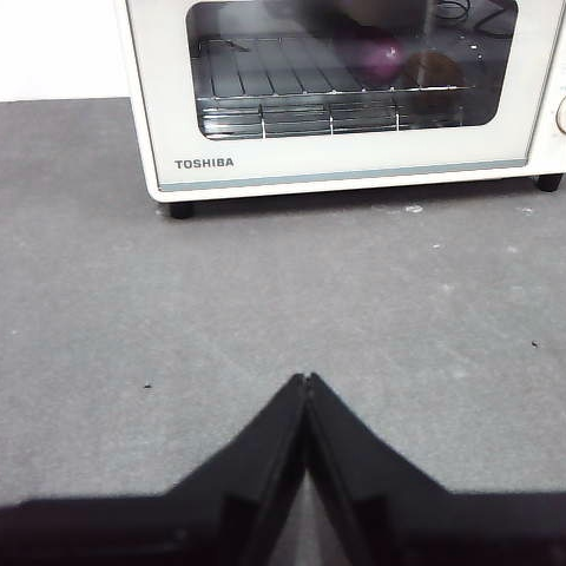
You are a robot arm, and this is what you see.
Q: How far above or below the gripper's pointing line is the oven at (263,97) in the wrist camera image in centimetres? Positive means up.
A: 6.2
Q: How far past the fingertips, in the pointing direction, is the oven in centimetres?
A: 28.8
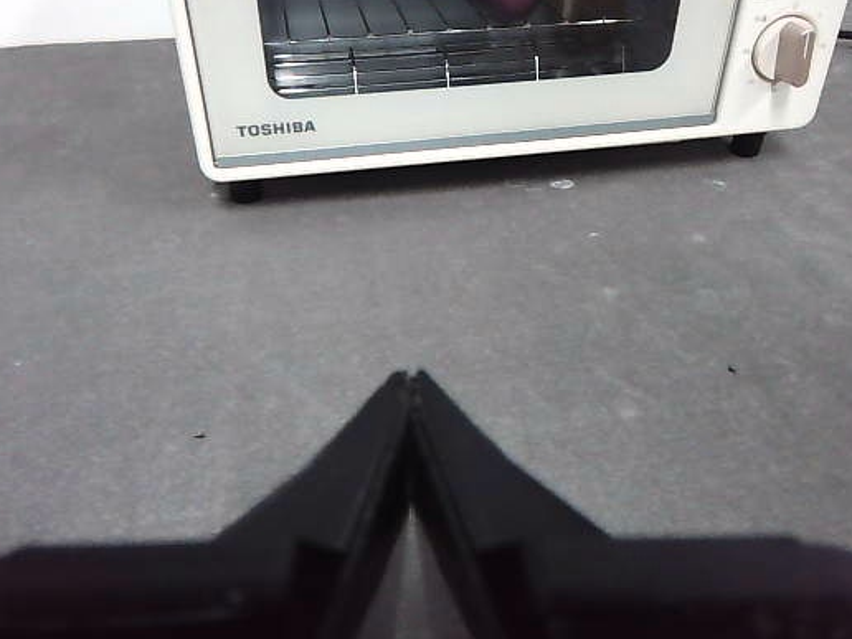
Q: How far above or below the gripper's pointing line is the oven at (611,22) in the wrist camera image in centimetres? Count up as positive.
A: 4.2
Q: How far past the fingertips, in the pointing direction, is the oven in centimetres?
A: 31.7
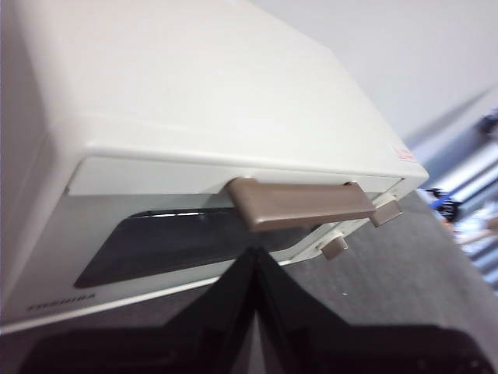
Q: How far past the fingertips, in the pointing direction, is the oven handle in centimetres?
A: 5.8
